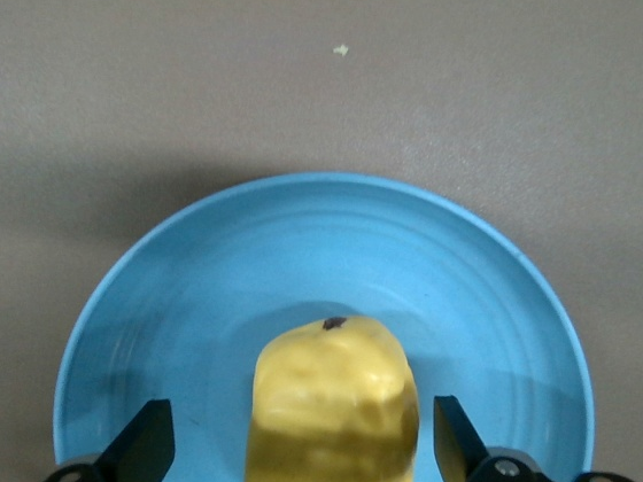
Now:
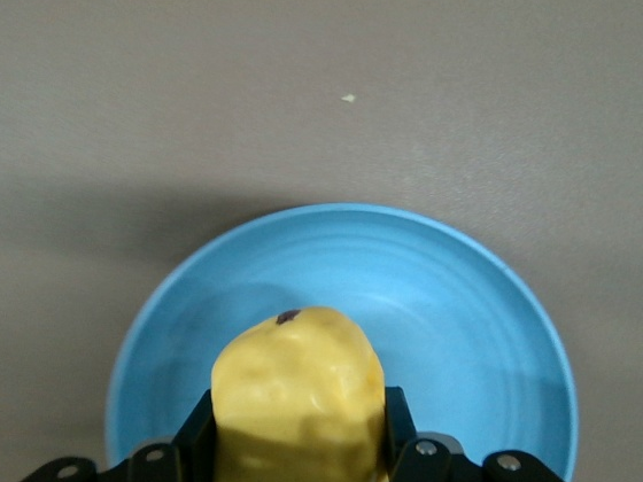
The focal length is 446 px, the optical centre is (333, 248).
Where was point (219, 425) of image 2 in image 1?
moved
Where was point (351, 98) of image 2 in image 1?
[345, 49]
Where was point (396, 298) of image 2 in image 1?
[391, 286]
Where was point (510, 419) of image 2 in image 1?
[515, 425]
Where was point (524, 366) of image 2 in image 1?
[533, 366]
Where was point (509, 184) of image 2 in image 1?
[525, 156]
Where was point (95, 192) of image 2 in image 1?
[45, 155]
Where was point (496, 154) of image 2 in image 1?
[512, 121]
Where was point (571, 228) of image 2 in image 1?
[594, 210]
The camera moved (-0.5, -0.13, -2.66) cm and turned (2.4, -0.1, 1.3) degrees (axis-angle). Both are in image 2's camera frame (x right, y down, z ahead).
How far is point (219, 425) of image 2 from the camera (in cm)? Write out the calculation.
Same point in image 1: it moved, so can't triangulate
Depth ~ 13.1 cm
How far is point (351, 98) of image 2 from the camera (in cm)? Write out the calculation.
Same point in image 1: (345, 49)
Lens distortion: small
Corrected for the turn = (345, 49) rotated by (-2.4, 0.1, -1.3) degrees = (341, 71)
Disparity in y = 71 - 98 = -27 px
Pixels from centre = 71 - 248 = -177 px
Depth = (focal length * move down - pixels from centre * move ahead) / disparity = (446 * (-0.13) - (-177) * (-2.66)) / (-27) = (-57.98 - 470.82) / (-27) = -528.8 / (-27) = 19.6 cm
